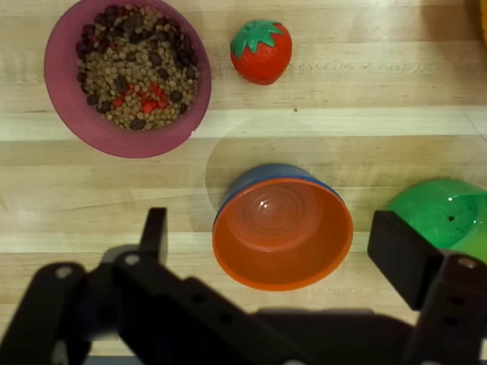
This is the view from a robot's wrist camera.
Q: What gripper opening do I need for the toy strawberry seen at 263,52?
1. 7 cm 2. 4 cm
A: 2.
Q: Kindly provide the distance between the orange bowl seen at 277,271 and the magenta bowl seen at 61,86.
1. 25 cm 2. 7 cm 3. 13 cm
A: 1.
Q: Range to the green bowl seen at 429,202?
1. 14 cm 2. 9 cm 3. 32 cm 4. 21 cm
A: 3.
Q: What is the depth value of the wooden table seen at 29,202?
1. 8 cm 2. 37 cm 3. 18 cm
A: 2.
